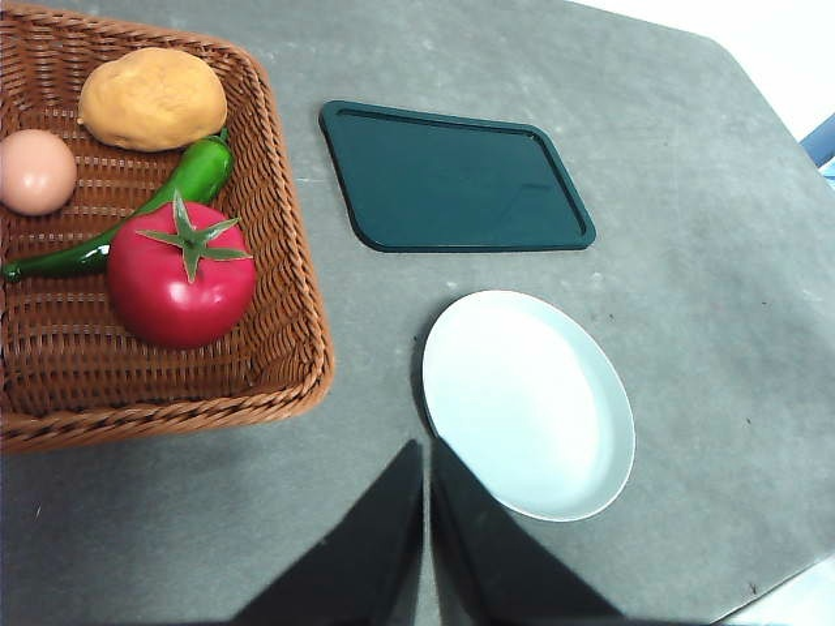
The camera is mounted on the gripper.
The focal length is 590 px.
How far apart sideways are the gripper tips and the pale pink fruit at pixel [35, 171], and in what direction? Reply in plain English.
8.9in to the left or so.

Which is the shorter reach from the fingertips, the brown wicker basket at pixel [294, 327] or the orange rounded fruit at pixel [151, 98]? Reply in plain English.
The brown wicker basket is the nearer one.

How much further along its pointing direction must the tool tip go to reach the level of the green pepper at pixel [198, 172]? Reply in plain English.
11.8in from the fingertips.

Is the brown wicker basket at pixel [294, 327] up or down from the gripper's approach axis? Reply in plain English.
To aim directly at the brown wicker basket at pixel [294, 327], the end effector must shift, in its own frame, down.

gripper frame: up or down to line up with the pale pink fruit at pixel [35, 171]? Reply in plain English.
For pointing at the pale pink fruit at pixel [35, 171], the required vertical shift in the end effector's frame is up.

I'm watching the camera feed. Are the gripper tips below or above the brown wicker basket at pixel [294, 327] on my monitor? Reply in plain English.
In the picture, the gripper tips are below the brown wicker basket at pixel [294, 327].

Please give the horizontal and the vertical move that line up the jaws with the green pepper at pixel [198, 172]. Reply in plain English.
The move is 6.0in to the left and 0.8in up.

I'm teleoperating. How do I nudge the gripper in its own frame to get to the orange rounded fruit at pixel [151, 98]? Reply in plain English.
The TCP reaches the orange rounded fruit at pixel [151, 98] after a tool-frame translation of 6.9in to the left, 2.6in up and 11.7in forward.

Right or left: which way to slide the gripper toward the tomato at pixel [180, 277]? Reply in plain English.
Should be left.

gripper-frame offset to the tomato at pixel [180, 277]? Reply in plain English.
The hand-frame displacement from the fingertips to the tomato at pixel [180, 277] is 5.1in to the left, 0.8in down and 7.6in forward.

